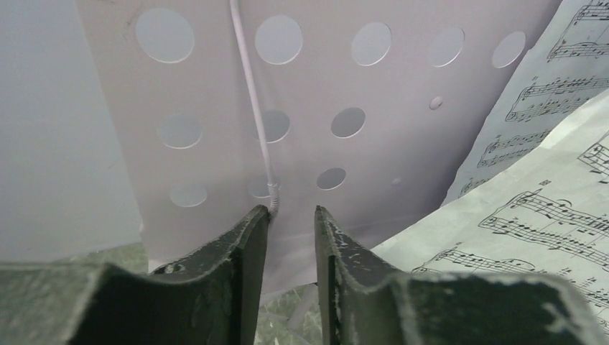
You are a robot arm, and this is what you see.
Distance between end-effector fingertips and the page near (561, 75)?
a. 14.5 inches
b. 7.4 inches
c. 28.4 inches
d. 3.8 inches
b

